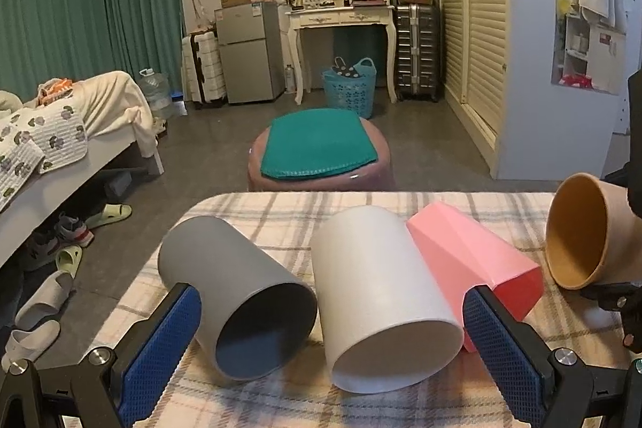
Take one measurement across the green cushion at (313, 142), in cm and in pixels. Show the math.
True size ≈ 18.5 cm
Endpoints: (265, 149), (368, 136)
Size in the image = √((368 - 265)² + (149 - 136)²) = 104 px
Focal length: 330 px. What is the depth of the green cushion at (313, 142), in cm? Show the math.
Distance = focal length × true size / size in the image = 330 × 18.5 / 104 = 58.7 cm
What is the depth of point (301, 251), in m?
0.278
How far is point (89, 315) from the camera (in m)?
0.800
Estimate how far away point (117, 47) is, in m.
2.724
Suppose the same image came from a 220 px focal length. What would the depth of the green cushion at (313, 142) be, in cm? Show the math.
Distance = focal length × true size / size in the image = 220 × 18.5 / 104 = 39.1 cm
